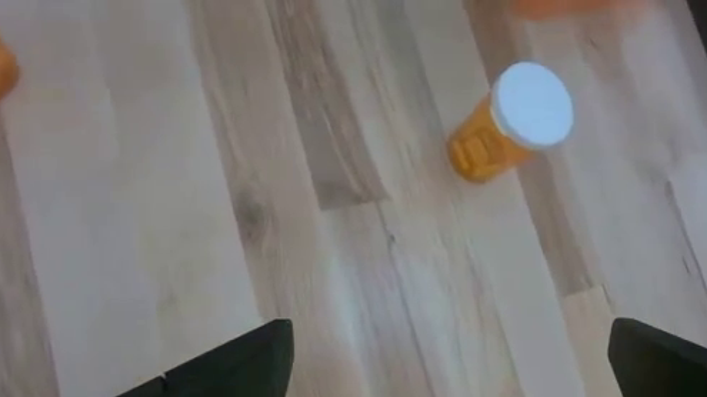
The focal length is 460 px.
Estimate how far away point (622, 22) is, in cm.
36.6
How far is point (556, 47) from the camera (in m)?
0.34
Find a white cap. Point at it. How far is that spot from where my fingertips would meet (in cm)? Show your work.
Where the fingertips would meet: at (453, 334), depth ≈ 10.9 cm
White cap: at (532, 99), depth ≈ 23.1 cm
Ahead = object depth - fingertip depth = 23.1 - 10.9 = 12.2 cm
Right of the fingertips ≈ 5.1 cm
Down from the fingertips ≈ -9.8 cm
Distance = √(ahead² + right² + down²) = √(12.2² + 5.1² + (-9.8)²) = 16.5 cm
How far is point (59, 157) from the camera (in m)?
0.21
